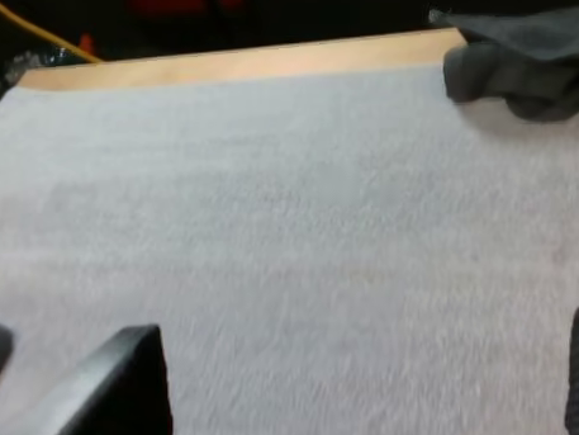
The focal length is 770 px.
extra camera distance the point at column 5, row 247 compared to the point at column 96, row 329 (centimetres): 12.5
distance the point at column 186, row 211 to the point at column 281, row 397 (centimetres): 24.1
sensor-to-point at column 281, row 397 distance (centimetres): 56.0
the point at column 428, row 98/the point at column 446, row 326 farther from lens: point at column 428, row 98
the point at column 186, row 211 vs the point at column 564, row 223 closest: point at column 564, row 223
